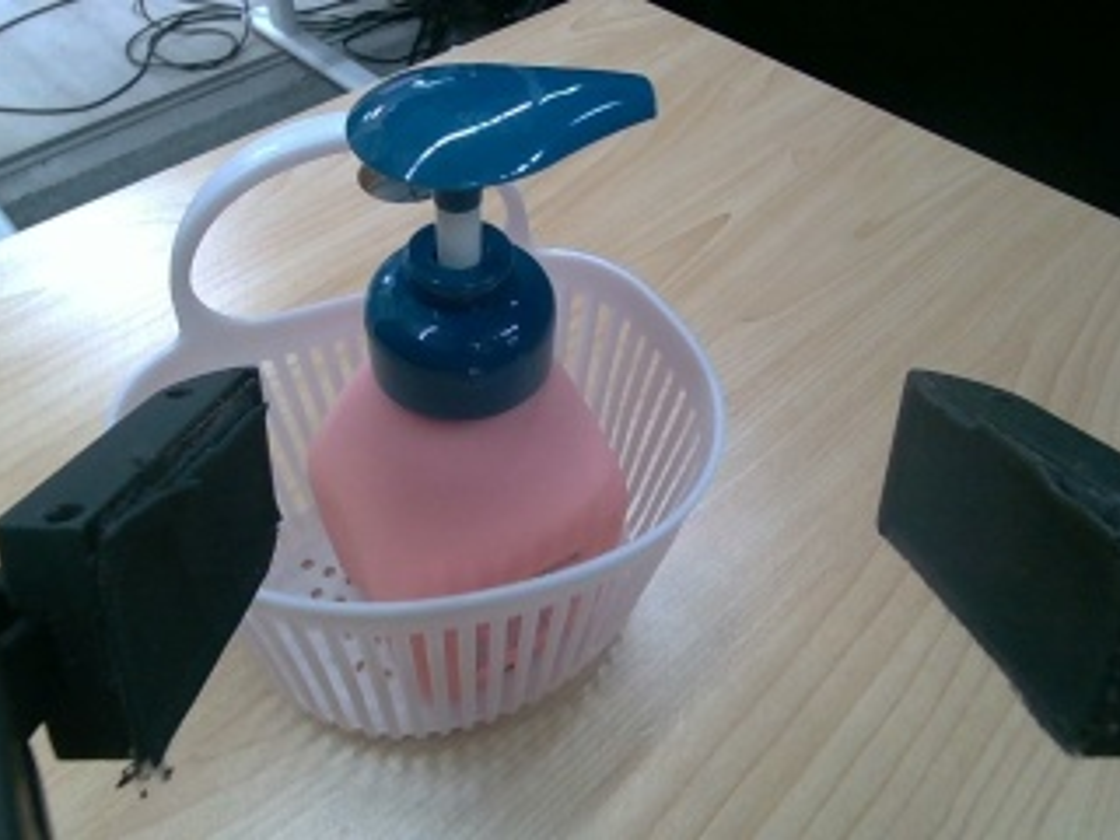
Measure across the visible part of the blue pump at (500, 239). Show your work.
Actual size ~ 6.1 cm
Edge pixels: (500, 68), (500, 411)
Size in pixels = 411 - 68 = 343 px
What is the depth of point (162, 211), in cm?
36.7
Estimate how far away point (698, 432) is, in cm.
18.7
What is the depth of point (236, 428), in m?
0.09
